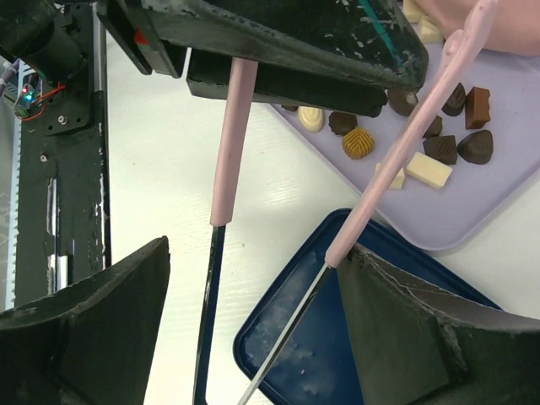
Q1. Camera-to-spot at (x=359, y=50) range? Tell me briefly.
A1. It's 106 millimeters away.

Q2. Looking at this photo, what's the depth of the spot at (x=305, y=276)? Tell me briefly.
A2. Somewhere near 354 millimeters.

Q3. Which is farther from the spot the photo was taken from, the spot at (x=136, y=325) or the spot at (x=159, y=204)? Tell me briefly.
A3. The spot at (x=159, y=204) is farther.

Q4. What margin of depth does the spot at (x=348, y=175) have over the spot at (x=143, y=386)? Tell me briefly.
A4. Depth difference is 259 millimeters.

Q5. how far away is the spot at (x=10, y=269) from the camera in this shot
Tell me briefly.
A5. I'd say 411 millimeters.

